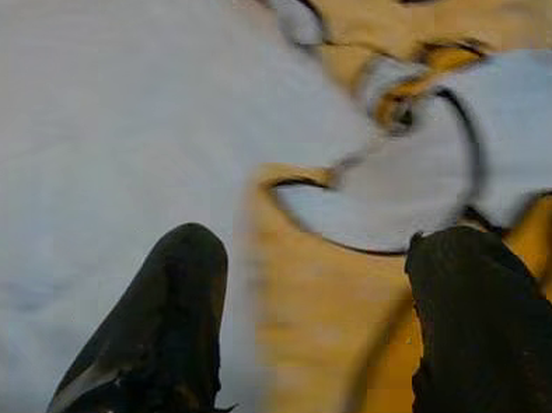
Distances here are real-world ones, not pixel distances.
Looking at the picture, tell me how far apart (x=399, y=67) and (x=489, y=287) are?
12.69 inches

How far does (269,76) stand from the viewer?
431 millimetres

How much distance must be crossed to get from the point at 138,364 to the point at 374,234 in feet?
0.723

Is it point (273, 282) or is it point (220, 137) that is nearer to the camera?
point (273, 282)

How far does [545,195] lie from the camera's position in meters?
0.250

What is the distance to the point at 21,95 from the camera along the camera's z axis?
43.8 cm

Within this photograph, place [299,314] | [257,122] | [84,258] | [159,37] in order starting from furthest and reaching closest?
[159,37] → [257,122] → [84,258] → [299,314]

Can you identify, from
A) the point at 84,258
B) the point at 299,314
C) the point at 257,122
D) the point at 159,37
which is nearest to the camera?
the point at 299,314

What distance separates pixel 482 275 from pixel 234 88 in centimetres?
36.0

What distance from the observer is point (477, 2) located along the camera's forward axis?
37.2 centimetres

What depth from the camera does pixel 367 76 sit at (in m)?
0.396

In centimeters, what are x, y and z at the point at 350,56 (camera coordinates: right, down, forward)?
(5.4, -10.8, 41.1)

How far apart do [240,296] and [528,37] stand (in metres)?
0.235

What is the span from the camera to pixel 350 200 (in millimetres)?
302

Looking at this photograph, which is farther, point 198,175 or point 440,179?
point 198,175

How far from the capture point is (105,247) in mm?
327

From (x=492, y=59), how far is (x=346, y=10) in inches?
5.70

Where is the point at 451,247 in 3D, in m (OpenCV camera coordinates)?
(0.028, 0.006, 0.090)

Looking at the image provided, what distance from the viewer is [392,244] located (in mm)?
267

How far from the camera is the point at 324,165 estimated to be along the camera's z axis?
1.132ft

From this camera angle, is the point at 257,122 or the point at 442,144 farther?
the point at 257,122

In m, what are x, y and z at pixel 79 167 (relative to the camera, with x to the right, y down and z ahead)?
(-0.128, -0.025, 0.371)

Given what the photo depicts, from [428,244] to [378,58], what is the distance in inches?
12.66
